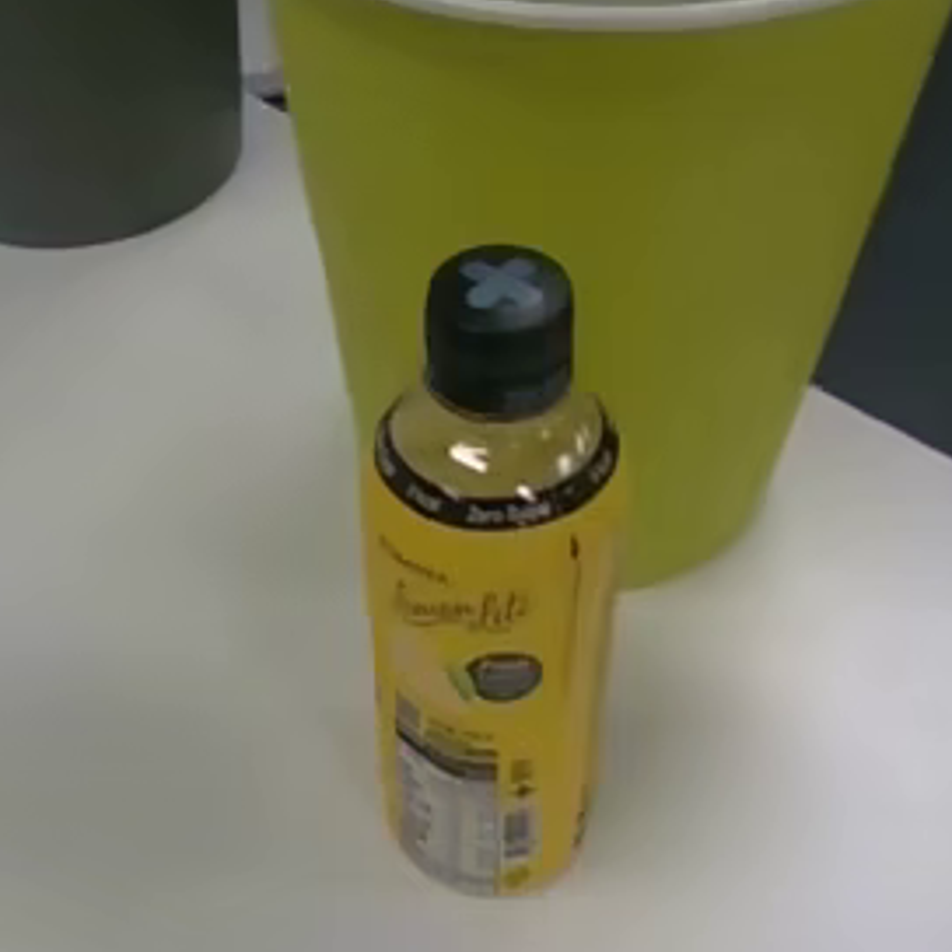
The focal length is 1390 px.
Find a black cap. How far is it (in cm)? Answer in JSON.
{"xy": [498, 330], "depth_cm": 27.0}
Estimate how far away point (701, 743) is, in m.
0.448
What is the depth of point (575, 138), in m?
0.328
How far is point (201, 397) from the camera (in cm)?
56.7
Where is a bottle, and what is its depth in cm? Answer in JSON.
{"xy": [495, 512], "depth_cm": 29.3}
